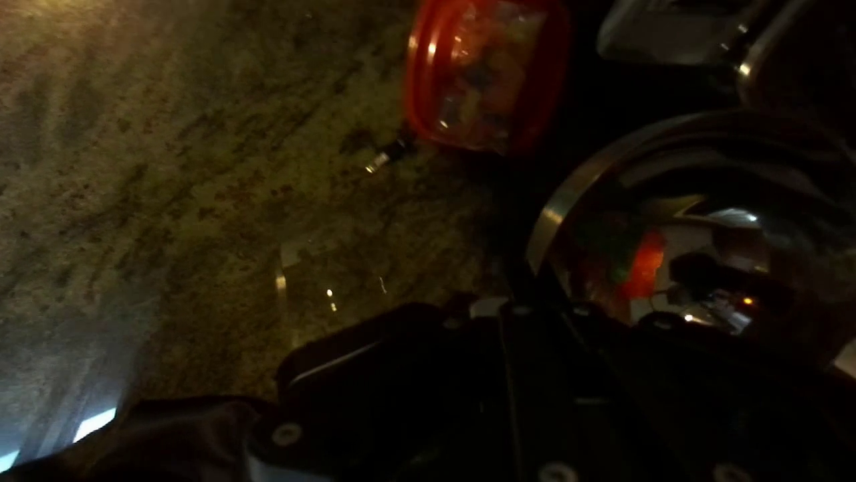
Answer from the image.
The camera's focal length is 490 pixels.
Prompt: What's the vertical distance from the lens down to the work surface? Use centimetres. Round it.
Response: Approximately 46 centimetres

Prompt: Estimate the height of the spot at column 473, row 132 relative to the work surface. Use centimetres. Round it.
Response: Approximately 3 centimetres

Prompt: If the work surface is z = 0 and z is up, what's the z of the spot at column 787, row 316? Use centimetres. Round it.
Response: Approximately 36 centimetres

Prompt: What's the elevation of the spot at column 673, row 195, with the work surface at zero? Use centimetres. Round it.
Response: Approximately 32 centimetres

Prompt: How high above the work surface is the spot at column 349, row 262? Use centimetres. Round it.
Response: Approximately 0 centimetres

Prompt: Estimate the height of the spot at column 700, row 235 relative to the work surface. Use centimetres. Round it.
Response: Approximately 33 centimetres

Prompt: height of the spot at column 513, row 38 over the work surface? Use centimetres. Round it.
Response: Approximately 2 centimetres

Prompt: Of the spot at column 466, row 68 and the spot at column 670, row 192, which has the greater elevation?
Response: The spot at column 670, row 192

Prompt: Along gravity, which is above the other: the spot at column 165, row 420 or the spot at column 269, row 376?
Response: The spot at column 165, row 420

